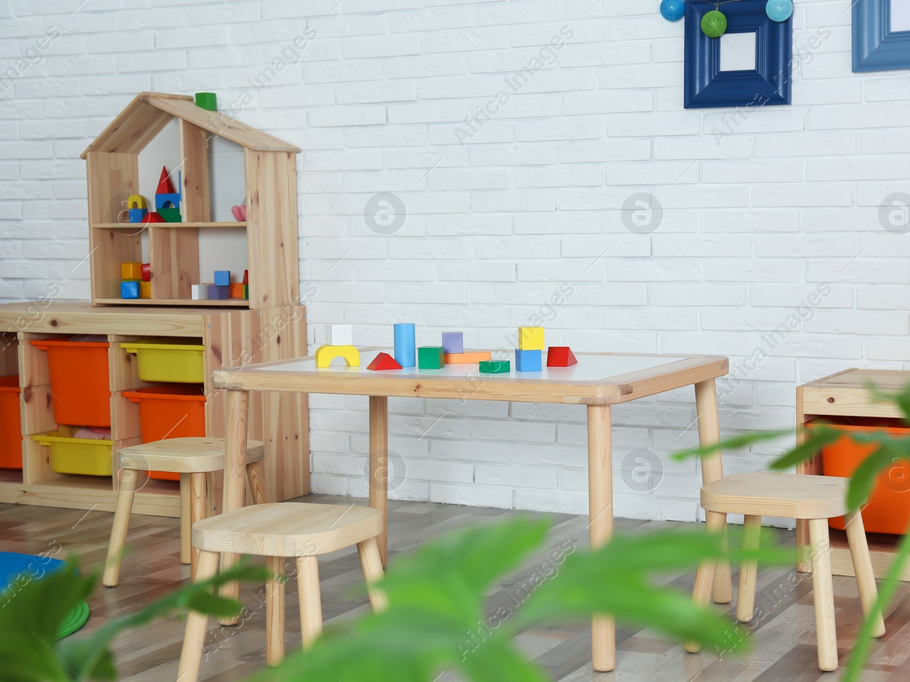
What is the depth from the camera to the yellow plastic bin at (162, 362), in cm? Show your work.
Edges: (119, 346), (204, 348)
Real span parallel to the image plane ≈ 28.2 cm
Span in pixels = √((204 − 119)² + (348 − 346)²) = 85 px
Focal length ≈ 1060 px
Distance from the camera = focal length × real span ÷ span in pixels = 1060 × 28.2 ÷ 85 = 351.7 cm
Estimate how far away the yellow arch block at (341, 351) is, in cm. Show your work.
Edges: (314, 356), (359, 354)
Real span parallel to the image plane ≈ 10.7 cm
Span in pixels = √((359 − 314)² + (356 − 354)²) = 45 px
Distance from the camera = focal length × real span ÷ span in pixels = 1060 × 10.7 ÷ 45 = 252.0 cm
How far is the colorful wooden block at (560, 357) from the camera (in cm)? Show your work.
Edges: (547, 360), (577, 360)
Real span parallel to the image plane ≈ 7.1 cm
Span in pixels = 577 − 547 = 30 px
Distance from the camera = focal length × real span ÷ span in pixels = 1060 × 7.1 ÷ 30 = 250.9 cm
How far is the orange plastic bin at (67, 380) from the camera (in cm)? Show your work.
Edges: (68, 338), (68, 425)
Real span parallel to the image plane ≈ 30.4 cm
Span in pixels = 425 − 338 = 87 px
Distance from the camera = focal length × real span ÷ span in pixels = 1060 × 30.4 ÷ 87 = 370.4 cm
